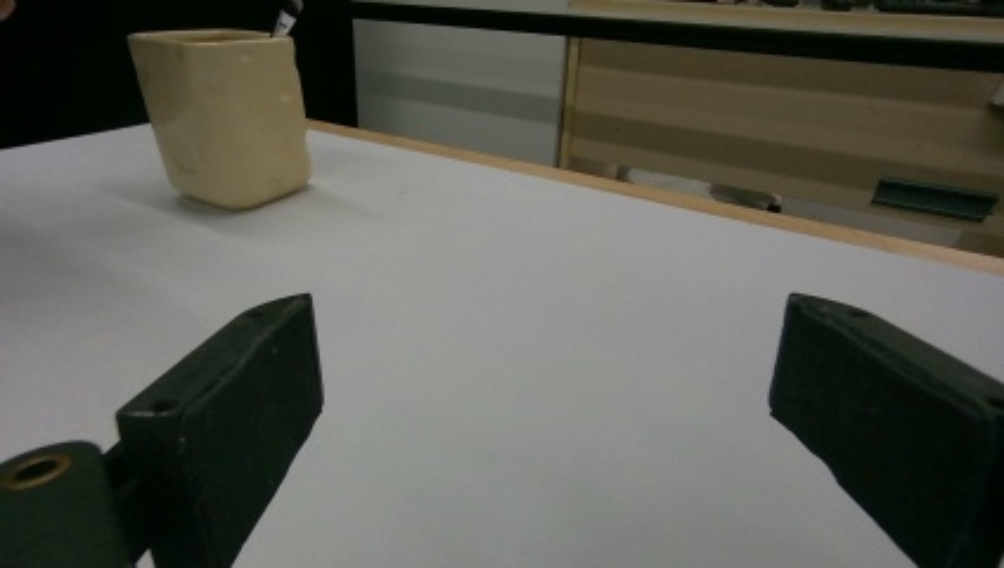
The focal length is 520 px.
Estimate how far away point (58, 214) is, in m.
0.35
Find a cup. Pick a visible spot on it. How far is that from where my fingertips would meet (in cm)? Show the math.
Where the fingertips would meet: pixel (541, 313), depth ≈ 11.2 cm
Cup: pixel (223, 114), depth ≈ 32.8 cm
Forward = object depth - fingertip depth = 32.8 - 11.2 = 21.6 cm
Right of the fingertips ≈ -18.6 cm
Down from the fingertips ≈ -11.5 cm
Straight-line distance = sqrt(forward^2 + right^2 + down^2) = sqrt(21.6^2 + (-18.6)^2 + (-11.5)^2) = 30.7 cm
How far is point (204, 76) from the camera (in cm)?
31.4
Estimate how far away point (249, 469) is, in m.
0.07
